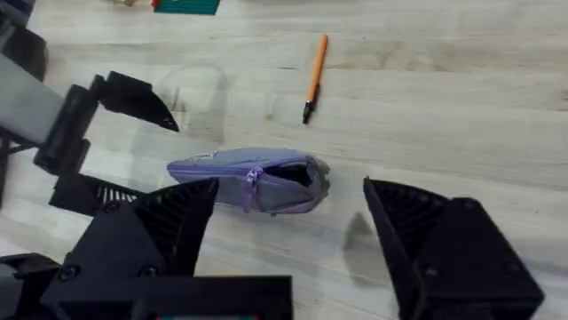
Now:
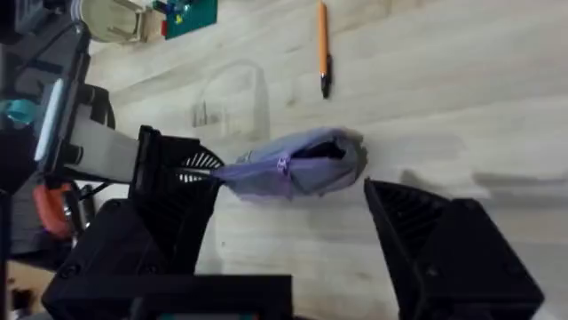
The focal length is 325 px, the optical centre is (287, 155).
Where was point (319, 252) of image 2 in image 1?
[255, 270]
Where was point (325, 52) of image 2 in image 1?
[316, 81]
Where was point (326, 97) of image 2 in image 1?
[305, 122]
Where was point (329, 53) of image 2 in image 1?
[319, 83]
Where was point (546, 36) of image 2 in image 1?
[505, 132]
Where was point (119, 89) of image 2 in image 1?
[82, 43]
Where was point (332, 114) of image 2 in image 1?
[306, 140]
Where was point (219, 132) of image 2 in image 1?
[184, 123]
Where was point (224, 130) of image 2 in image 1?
[190, 122]
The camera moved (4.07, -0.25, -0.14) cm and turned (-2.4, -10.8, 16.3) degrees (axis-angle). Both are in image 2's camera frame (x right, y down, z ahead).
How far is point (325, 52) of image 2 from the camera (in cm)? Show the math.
Same point in image 1: (316, 81)
Lens distortion: small
Without the rotation = (316, 81) rotated by (2.4, 10.8, -16.3) degrees = (354, 50)
Parallax in x = 354 − 325 = 29 px
Pixels from centre = 354 − 287 = 67 px
Depth = (focal length × move right − pixels from centre × move ahead) ÷ parallax = (325 × 4.07 − 67 × (-0.14)) ÷ 29 = (1322.75 − (-9.38)) ÷ 29 = 1332.13 ÷ 29 = 45.9 cm
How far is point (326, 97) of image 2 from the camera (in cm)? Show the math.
Same point in image 1: (305, 122)
Lens distortion: small
Without the rotation = (305, 122) rotated by (2.4, 10.8, -16.3) degrees = (355, 95)
Parallax in x = 355 − 326 = 29 px
Pixels from centre = 355 − 287 = 68 px
Depth = (focal length × move right − pixels from centre × move ahead) ÷ parallax = (325 × 4.07 − 68 × (-0.14)) ÷ 29 = (1322.75 − (-9.52)) ÷ 29 = 1332.27 ÷ 29 = 45.9 cm
